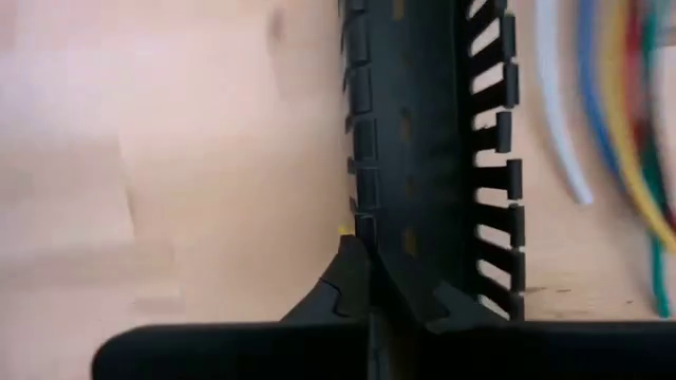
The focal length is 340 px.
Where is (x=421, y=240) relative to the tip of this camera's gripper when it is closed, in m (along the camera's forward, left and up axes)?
(0.024, -0.022, 0.001)

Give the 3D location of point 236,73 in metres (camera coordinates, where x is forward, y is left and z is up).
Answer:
(0.153, 0.047, 0.054)

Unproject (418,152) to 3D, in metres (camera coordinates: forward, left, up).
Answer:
(0.133, -0.030, 0.016)

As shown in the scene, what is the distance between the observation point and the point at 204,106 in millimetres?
153

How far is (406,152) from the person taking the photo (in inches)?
5.20

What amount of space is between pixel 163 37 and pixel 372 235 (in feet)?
0.423

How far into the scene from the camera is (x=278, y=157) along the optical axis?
6.13 inches

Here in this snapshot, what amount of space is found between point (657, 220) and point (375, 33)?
0.165 meters

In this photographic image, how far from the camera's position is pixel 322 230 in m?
0.158

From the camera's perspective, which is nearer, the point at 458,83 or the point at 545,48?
the point at 458,83

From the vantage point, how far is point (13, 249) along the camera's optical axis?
0.147 meters

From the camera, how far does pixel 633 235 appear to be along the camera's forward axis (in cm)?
16.9

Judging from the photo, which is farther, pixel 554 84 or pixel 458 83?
pixel 554 84

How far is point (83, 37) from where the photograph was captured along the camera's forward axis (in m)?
0.148

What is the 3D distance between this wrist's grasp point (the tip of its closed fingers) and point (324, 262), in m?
0.053

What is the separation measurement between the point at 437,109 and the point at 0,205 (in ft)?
0.622

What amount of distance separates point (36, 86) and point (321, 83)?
0.124 m

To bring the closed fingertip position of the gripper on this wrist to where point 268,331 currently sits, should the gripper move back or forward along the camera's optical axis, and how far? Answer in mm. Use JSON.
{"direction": "back", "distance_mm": 75}

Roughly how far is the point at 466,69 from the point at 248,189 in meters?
0.105

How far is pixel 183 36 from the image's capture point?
15.1 centimetres

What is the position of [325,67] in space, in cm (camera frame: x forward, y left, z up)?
(15.6, 0.7, 5.8)

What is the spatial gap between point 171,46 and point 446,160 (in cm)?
12.9

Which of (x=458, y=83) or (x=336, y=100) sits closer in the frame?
(x=458, y=83)

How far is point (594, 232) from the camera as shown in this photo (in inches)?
6.60

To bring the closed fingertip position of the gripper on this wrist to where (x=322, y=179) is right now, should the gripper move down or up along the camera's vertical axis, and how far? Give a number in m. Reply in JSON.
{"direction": "up", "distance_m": 0.025}
